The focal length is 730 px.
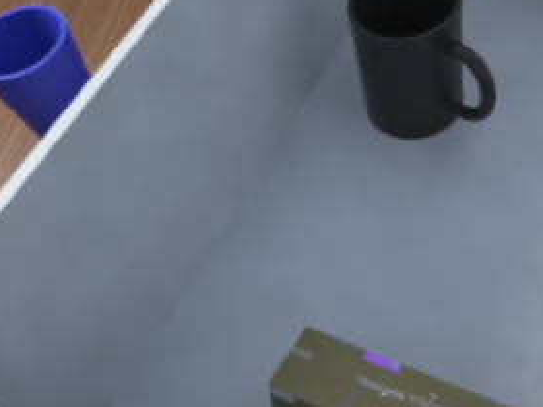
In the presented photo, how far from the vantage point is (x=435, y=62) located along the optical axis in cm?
44.9

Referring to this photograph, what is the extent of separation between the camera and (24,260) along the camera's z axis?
348 mm

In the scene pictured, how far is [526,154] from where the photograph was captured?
47.7 cm

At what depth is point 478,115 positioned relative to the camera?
46.0cm

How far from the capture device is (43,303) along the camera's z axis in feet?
1.21

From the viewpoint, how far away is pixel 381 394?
0.32 meters

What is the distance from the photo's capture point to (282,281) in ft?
1.53

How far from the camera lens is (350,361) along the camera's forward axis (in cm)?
33.8

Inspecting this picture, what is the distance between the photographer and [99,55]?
0.64m
